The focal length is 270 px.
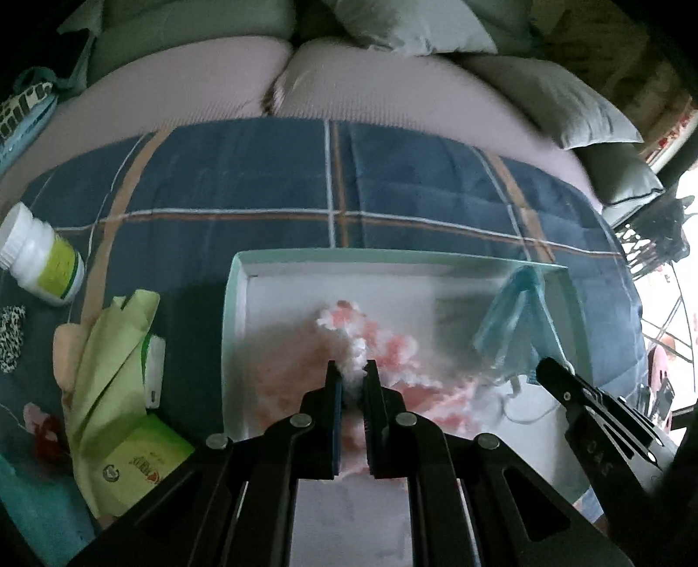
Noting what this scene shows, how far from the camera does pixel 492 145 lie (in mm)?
324

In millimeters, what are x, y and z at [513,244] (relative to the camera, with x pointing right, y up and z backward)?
(169, 56, -231)

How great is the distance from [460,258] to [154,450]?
0.759ft

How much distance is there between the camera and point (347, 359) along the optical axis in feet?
0.350

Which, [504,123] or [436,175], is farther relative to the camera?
[504,123]

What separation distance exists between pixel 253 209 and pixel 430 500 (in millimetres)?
210

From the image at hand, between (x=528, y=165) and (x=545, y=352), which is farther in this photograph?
(x=528, y=165)

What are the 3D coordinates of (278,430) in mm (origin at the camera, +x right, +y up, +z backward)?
(-21, -39, -72)

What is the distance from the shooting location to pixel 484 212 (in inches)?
9.41

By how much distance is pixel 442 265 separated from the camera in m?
0.183

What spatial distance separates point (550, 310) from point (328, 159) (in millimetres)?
259

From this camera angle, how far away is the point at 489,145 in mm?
322

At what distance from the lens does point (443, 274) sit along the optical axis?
192mm

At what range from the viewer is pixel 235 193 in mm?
196

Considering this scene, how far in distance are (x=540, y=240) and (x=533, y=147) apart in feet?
0.921

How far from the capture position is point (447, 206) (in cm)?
23.0

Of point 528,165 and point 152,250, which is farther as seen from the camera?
point 528,165

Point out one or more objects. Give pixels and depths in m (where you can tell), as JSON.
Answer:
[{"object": "bottle", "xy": [42, 257]}, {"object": "green packet", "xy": [149, 459], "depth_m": 0.097}, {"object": "pink-and-white cloth", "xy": [393, 349], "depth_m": 0.139}]
